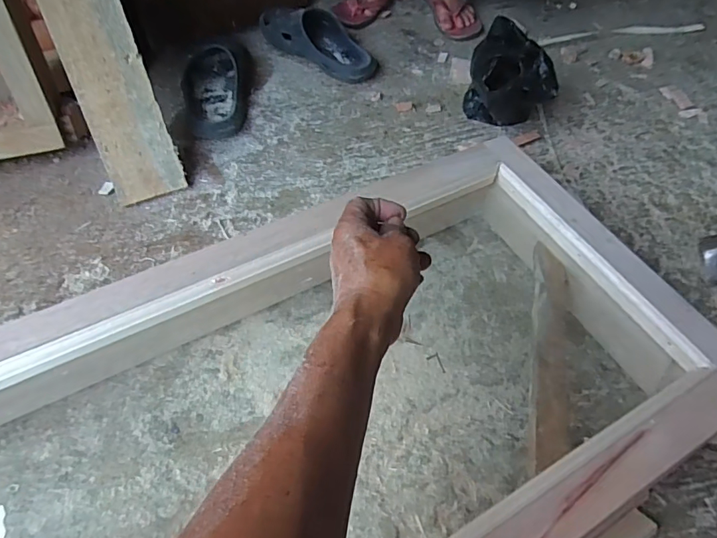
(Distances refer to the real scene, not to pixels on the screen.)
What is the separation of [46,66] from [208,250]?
50.0cm

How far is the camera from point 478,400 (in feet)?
1.97

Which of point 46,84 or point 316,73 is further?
point 316,73

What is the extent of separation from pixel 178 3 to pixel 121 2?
0.889 feet

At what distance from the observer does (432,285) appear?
683 mm

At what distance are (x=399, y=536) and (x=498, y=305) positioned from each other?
323 millimetres

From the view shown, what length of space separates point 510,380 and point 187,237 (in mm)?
495

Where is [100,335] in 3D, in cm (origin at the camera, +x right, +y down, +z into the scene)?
(-26.6, 6.8, 48.4)

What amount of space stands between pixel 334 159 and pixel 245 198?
0.559ft

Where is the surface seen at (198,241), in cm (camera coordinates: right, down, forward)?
(-23.9, -4.1, 70.3)

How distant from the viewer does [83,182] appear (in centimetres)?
75.9

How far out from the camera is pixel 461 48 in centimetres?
103.5

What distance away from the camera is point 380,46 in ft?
3.40

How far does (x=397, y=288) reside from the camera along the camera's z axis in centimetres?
33.3

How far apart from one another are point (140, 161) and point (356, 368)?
1.926 ft

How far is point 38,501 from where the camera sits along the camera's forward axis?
0.49 metres

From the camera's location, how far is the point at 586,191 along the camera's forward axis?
2.692 ft

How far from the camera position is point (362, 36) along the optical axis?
105.0cm

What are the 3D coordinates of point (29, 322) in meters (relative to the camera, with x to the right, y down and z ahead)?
(-0.342, 0.056, 0.485)

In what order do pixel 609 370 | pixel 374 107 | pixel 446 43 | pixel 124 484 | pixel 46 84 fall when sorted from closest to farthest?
pixel 124 484 < pixel 609 370 < pixel 46 84 < pixel 374 107 < pixel 446 43

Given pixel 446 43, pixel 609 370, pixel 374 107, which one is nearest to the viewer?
pixel 609 370

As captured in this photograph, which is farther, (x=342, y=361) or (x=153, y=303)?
(x=153, y=303)

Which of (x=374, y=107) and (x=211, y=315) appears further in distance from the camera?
(x=374, y=107)
